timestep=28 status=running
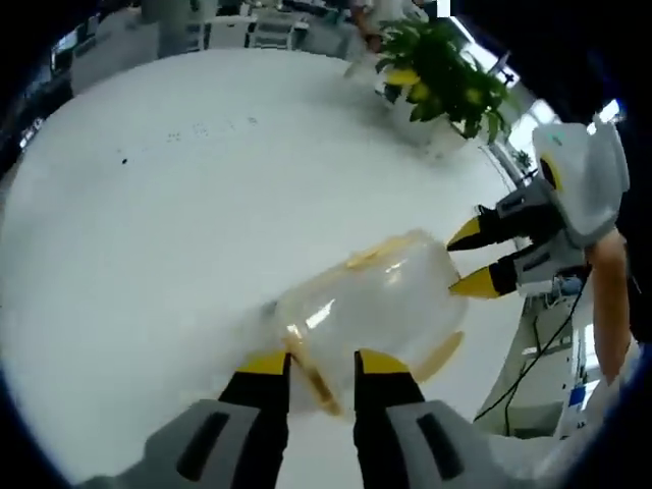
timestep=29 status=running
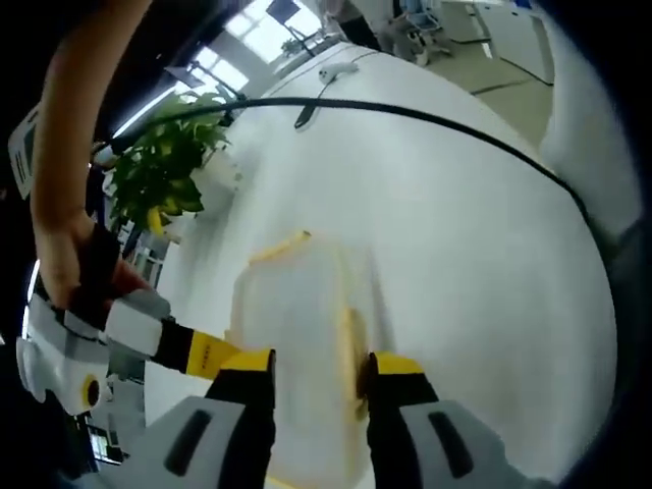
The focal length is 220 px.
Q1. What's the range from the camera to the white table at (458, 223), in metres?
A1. The range from the camera to the white table at (458, 223) is 0.156 m.

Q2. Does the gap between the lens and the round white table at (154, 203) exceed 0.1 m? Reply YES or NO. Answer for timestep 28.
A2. YES

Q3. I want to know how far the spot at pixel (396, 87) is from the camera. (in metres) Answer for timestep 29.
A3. The distance from the camera to the spot at pixel (396, 87) is 0.295 m.

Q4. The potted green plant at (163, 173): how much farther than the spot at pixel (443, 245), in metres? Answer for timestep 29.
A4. Relative to the spot at pixel (443, 245), the potted green plant at (163, 173) is further back by 0.166 m.

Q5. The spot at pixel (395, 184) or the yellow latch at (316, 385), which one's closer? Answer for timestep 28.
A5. Looking at the yellow latch at (316, 385) and the spot at pixel (395, 184), what sits nearer the lens is the yellow latch at (316, 385).

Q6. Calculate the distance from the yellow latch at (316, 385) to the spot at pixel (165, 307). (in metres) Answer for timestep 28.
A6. The segment joining the yellow latch at (316, 385) and the spot at pixel (165, 307) has a length of 0.151 m.

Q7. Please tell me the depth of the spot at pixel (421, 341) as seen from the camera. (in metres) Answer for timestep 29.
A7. The spot at pixel (421, 341) sits 0.139 m from the camera.

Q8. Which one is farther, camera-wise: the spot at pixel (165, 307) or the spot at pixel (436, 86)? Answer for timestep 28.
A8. Between the spot at pixel (165, 307) and the spot at pixel (436, 86), the greater distance from the camera belongs to the spot at pixel (436, 86).

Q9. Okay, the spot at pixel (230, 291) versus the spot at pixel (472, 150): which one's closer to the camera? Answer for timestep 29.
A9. Comparing the spot at pixel (230, 291) and the spot at pixel (472, 150), the smaller distance from the camera belongs to the spot at pixel (472, 150).

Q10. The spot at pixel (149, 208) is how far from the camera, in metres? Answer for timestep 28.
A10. The z-distance from the camera to the spot at pixel (149, 208) is 0.183 m.

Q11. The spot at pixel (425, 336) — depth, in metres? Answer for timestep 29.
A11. The z-distance from the camera to the spot at pixel (425, 336) is 0.139 m.

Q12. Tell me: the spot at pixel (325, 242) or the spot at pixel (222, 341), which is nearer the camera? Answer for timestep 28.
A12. The nearer to the camera, of the spot at pixel (325, 242) and the spot at pixel (222, 341), is the spot at pixel (222, 341).

